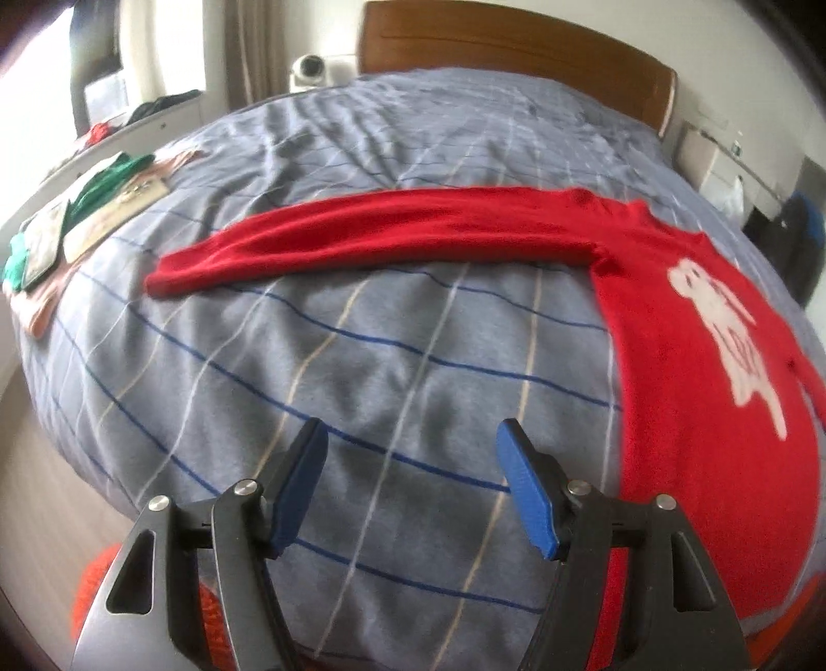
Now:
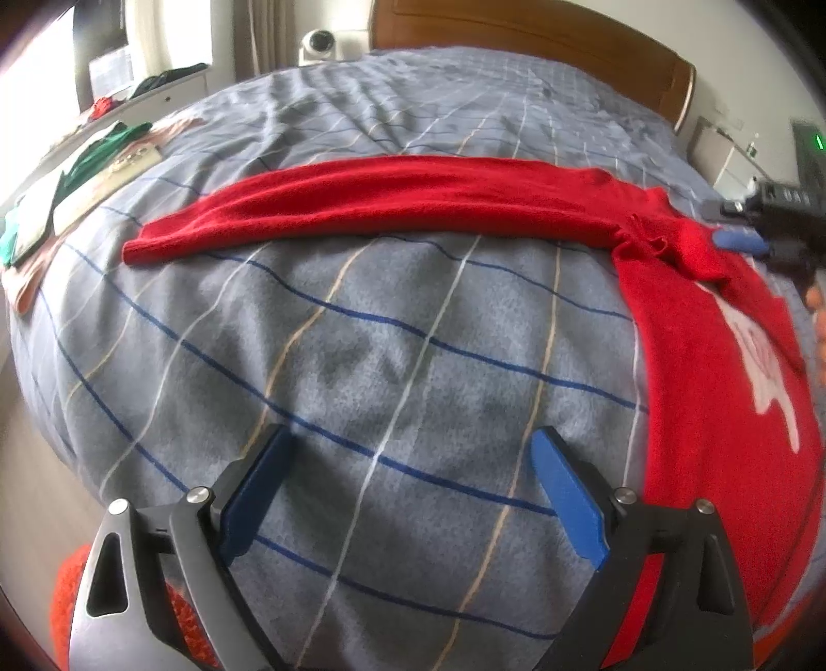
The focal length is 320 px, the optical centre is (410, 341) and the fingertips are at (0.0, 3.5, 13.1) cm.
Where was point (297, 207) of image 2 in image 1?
[306, 243]
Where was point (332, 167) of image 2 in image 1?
[334, 204]
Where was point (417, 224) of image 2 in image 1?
[413, 256]
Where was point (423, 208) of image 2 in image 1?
[418, 241]
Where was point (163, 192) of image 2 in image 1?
[175, 226]
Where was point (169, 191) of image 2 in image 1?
[181, 225]
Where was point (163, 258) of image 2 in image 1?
[185, 290]
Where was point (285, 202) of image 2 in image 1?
[295, 239]
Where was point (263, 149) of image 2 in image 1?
[267, 185]
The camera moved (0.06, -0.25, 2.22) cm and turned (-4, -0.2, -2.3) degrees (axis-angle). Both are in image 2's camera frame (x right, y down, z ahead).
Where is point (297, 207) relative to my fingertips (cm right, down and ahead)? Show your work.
In image 1: (306, 243)
Lens distortion: too large to triangulate
Depth by eye ≈ 16.0 cm
Right of the camera ≈ -6.3 cm
Down from the camera ≈ -7.6 cm
From the fingertips = (right, down, depth) - fingertips = (-6.3, -7.6, 16.0) - (0.0, 3.5, 13.1) = (-6.3, -11.1, 2.9) cm
Would closing now pinch that exact spot? no
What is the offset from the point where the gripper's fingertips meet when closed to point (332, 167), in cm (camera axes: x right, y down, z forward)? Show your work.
In image 1: (334, 204)
Lens distortion: too large to triangulate
Depth by eye ≈ 18.6 cm
Right of the camera ≈ -5.2 cm
Down from the camera ≈ -11.6 cm
From the fingertips = (right, down, depth) - fingertips = (-5.2, -11.6, 18.6) - (0.0, 3.5, 13.1) = (-5.2, -15.1, 5.5) cm
Would closing now pinch that exact spot? no
